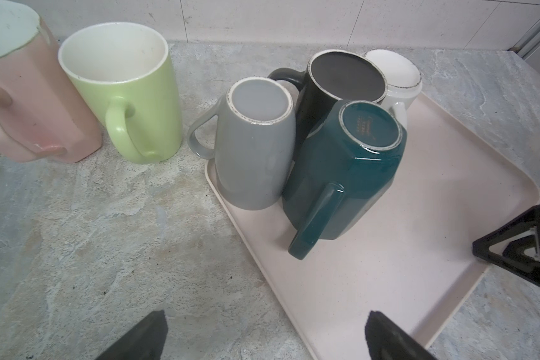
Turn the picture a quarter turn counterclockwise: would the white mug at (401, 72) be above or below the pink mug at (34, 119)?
above
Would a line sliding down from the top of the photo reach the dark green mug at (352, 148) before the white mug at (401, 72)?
no
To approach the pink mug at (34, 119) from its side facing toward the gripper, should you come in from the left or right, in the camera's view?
right
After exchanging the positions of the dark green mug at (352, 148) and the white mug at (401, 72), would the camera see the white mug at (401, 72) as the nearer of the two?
yes
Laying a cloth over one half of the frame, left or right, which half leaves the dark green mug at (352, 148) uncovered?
left
